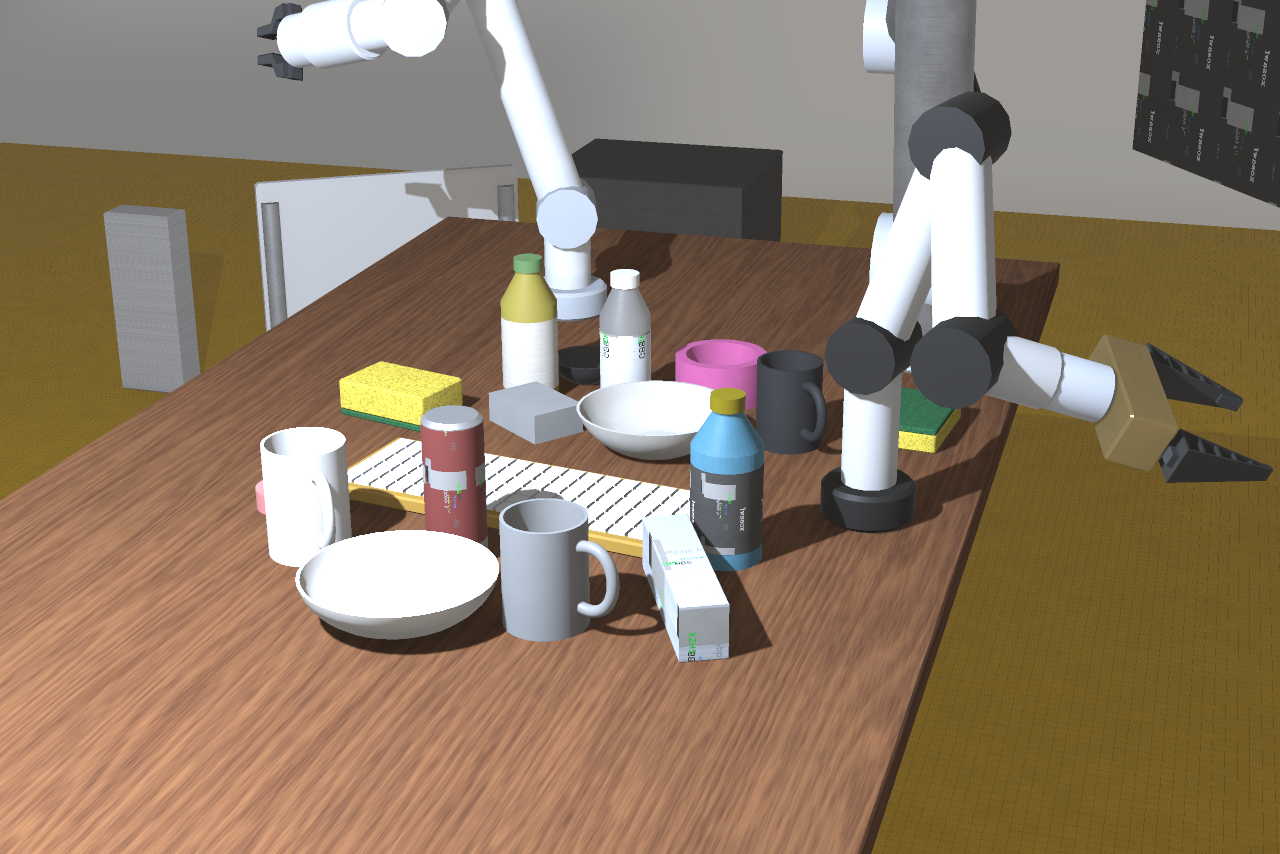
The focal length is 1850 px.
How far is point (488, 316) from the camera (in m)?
2.259
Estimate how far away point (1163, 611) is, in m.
3.388
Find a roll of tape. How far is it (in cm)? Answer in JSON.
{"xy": [720, 365], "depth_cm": 194.0}
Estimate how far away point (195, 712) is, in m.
1.365
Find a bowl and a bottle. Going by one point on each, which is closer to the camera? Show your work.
Bowl: at (397, 582), depth ≈ 155.1 cm
Bottle: at (625, 332), depth ≈ 190.4 cm
Depths: 155.1 < 190.4
Closer: bowl
